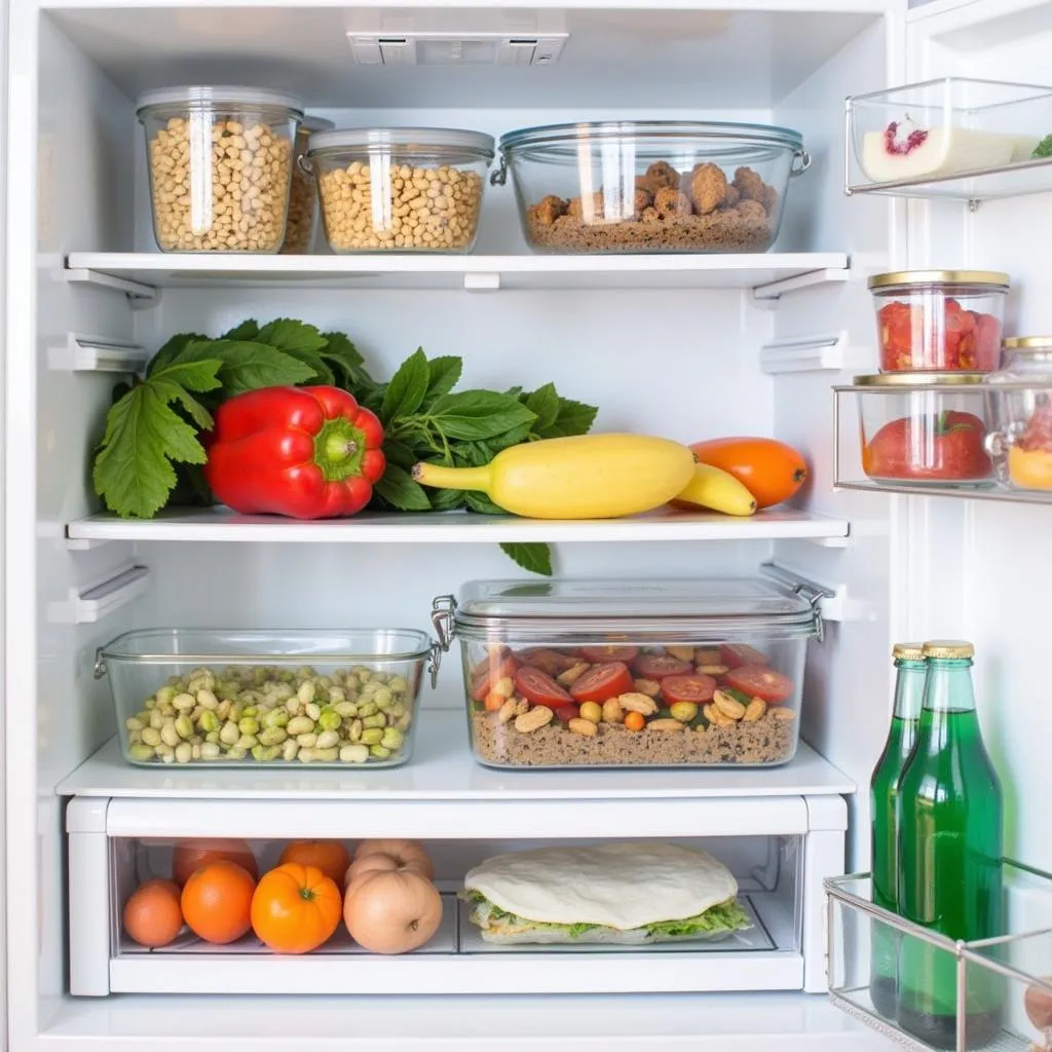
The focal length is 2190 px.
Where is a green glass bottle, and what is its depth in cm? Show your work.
Location: (888, 820)
Edge pixels: (878, 1009), (907, 643)
Apparent size = √((907 - 878)² + (1009 - 643)²) = 367 px
Real size ≈ 21.8 cm
Depth = focal length · real size / apparent size = 2190 · 21.8 / 367 = 130.1 cm
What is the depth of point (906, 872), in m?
1.280
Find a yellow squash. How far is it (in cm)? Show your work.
Location: (574, 477)
Edge pixels: (419, 481), (692, 471)
Apparent size = √((692 - 419)² + (481 - 471)²) = 273 px
Real size ≈ 17.8 cm
Depth = focal length · real size / apparent size = 2190 · 17.8 / 273 = 142.8 cm
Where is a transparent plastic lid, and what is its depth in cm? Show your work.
Location: (630, 609)
Edge pixels: (456, 606), (814, 609)
Apparent size = √((814 - 456)² + (609 - 606)²) = 358 px
Real size ≈ 23.5 cm
Depth = focal length · real size / apparent size = 2190 · 23.5 / 358 = 143.8 cm
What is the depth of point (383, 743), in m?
1.439
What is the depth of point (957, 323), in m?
1.255
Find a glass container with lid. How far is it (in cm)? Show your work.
Location: (632, 670)
Edge pixels: (465, 667), (802, 673)
Apparent size = √((802 - 465)² + (673 - 667)²) = 337 px
Real size ≈ 22.1 cm
Depth = focal length · real size / apparent size = 2190 · 22.1 / 337 = 143.6 cm
